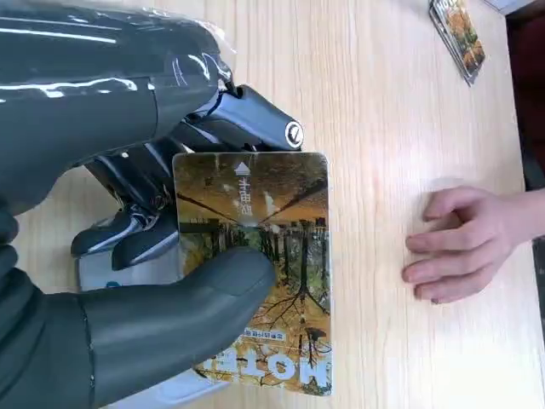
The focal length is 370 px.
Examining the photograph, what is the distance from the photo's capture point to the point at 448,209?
298 millimetres

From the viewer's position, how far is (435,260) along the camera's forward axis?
11.03 inches

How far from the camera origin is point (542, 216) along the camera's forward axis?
31.1 centimetres

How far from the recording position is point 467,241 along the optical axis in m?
0.272

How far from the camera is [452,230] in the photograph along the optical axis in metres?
0.279

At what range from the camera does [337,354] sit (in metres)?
0.224

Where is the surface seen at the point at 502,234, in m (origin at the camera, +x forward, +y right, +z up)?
(0.292, 0.186, -0.024)

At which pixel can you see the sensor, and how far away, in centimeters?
(101,273), 14.8 centimeters

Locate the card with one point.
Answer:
(266, 247)

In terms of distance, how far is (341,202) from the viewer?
9.61 inches

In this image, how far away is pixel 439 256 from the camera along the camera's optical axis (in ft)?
0.934
